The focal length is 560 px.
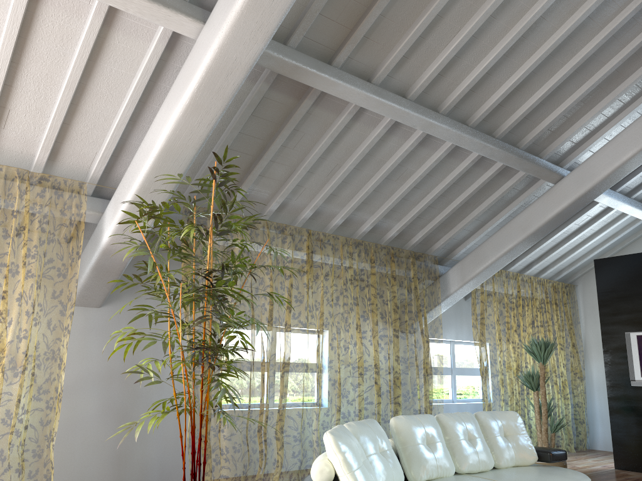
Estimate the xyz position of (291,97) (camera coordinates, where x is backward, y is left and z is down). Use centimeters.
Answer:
(-459, 24, -118)

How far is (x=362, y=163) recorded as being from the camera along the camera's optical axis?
5503 mm

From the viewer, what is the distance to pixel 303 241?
10.9m

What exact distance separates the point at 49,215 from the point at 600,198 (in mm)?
9108

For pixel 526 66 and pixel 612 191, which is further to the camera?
pixel 612 191

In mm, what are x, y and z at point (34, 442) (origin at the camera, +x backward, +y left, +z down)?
(-9379, 4828, 3411)

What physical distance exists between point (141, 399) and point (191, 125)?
2.94 metres

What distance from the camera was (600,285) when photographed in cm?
725

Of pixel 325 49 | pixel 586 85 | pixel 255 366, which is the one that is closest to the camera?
pixel 325 49

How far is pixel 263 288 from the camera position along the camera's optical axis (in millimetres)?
10653

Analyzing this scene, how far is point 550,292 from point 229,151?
41.5 feet

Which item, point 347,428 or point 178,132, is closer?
point 347,428

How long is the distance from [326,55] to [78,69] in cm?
181

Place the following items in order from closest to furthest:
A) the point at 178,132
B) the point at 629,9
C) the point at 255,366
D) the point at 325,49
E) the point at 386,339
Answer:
the point at 178,132
the point at 325,49
the point at 629,9
the point at 255,366
the point at 386,339

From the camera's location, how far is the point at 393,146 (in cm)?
542

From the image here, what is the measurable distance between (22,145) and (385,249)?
8215mm

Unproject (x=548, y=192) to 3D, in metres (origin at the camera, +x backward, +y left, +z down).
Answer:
(-6.28, -2.57, -0.54)

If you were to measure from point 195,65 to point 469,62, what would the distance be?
96.6 inches

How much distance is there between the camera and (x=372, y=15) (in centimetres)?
409

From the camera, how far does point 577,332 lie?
51.5 feet

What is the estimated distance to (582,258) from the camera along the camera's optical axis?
8676 millimetres

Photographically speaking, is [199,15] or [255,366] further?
[255,366]

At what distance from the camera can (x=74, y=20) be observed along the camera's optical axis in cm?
360
